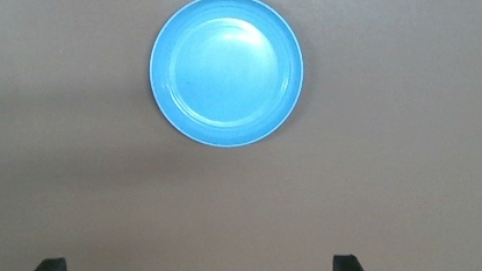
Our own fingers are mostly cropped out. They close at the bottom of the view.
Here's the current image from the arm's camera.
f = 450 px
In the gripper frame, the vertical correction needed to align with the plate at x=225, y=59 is 0.061 meters up.
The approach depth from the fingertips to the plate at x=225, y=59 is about 0.439 meters.
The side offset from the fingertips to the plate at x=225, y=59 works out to 0.009 meters to the right.
